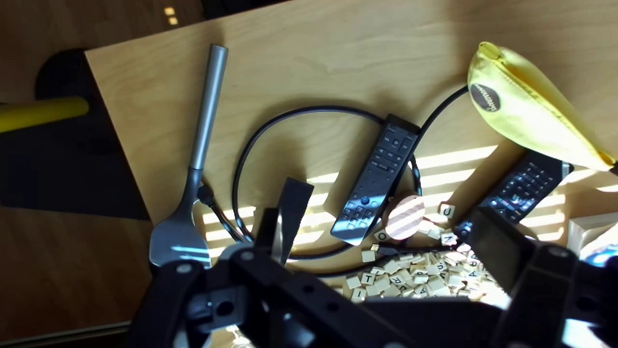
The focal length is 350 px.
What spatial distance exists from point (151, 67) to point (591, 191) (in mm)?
609

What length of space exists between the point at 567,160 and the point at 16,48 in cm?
155.1

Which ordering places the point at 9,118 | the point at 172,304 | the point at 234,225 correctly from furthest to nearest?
the point at 9,118
the point at 234,225
the point at 172,304

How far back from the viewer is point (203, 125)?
1.471 feet

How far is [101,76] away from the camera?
45.7cm

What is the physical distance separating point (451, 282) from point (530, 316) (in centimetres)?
48.7

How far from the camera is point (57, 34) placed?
1164mm

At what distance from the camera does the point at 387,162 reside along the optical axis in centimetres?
45.6

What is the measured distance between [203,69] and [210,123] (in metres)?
0.069

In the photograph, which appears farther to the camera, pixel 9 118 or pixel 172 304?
pixel 9 118

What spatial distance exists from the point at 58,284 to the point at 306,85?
5.258 feet

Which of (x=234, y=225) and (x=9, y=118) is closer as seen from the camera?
(x=234, y=225)

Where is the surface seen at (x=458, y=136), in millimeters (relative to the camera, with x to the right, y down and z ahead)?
(194, -54, 469)

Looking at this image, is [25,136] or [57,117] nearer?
[57,117]

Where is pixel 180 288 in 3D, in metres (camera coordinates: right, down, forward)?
(-0.037, 0.031, 0.099)

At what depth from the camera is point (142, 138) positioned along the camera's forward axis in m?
0.483

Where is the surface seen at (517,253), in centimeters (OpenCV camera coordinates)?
(7.3, 2.7, 12.6)

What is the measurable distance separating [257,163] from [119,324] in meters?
1.450

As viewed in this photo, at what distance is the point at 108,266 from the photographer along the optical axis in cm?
145.8

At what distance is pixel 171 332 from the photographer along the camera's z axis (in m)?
0.083

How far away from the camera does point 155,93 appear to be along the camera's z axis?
1.517 ft

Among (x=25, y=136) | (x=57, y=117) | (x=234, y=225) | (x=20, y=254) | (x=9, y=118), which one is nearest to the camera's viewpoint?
(x=234, y=225)

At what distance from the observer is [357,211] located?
1.572 feet
